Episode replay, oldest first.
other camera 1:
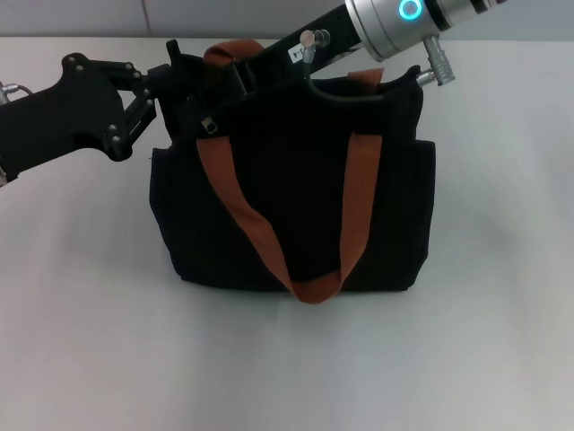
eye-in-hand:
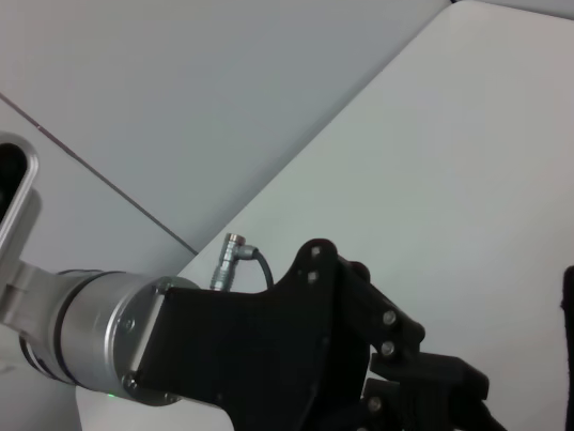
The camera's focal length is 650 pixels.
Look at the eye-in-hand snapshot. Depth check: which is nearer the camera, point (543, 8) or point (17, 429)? Point (543, 8)
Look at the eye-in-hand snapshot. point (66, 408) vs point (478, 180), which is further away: Point (66, 408)
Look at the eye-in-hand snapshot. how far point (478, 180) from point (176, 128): 31.8 cm
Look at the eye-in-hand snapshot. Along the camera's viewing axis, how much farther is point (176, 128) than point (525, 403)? 28.7 cm
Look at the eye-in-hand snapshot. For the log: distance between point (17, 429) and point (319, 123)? 50.1 cm
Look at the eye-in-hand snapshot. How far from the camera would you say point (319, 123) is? 75.0 cm
